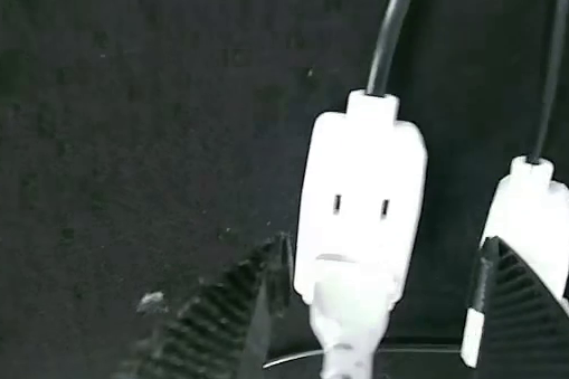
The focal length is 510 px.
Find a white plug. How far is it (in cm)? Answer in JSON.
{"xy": [362, 187], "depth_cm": 12.3}
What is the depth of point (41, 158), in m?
0.143
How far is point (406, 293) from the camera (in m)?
0.155
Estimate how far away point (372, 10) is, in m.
0.122
